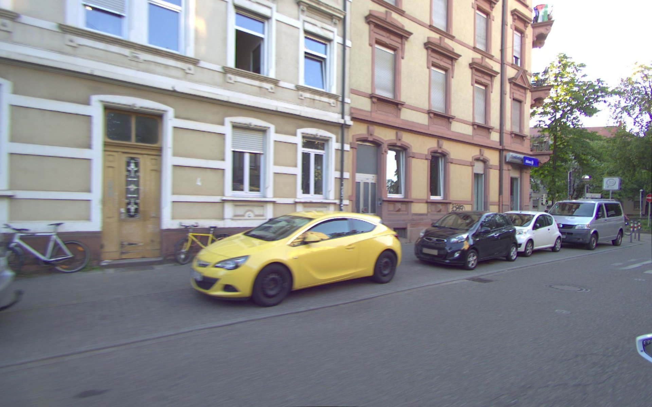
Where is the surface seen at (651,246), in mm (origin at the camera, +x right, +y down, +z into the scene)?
(12974, 1547, 13412)

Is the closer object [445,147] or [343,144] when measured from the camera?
[343,144]

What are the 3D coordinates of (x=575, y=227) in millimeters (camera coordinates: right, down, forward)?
(9735, 822, 13201)

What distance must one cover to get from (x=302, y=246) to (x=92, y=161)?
5.63 metres

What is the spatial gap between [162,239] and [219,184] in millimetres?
2027

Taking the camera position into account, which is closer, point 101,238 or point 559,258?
point 101,238

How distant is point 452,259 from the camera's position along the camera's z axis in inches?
337

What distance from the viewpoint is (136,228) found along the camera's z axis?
8.52 meters

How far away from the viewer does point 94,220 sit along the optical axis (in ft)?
25.5

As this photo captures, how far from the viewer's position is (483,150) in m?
17.3

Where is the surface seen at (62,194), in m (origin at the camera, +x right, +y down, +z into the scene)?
(-5.89, -0.24, 7.40)

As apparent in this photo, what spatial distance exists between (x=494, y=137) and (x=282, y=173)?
12812mm

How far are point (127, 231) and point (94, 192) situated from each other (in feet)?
3.87

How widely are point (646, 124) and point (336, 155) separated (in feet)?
80.6

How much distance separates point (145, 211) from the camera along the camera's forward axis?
28.2ft

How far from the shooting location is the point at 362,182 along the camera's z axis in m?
13.0

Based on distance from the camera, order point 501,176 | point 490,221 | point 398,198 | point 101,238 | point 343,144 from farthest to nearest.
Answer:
1. point 501,176
2. point 398,198
3. point 343,144
4. point 490,221
5. point 101,238

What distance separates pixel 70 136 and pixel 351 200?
27.1 ft

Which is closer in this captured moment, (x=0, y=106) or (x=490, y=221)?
(x=0, y=106)

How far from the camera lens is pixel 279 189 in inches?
416

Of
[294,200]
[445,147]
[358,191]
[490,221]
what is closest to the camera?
[490,221]

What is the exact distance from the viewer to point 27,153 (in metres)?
7.09

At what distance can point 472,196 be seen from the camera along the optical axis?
16874mm
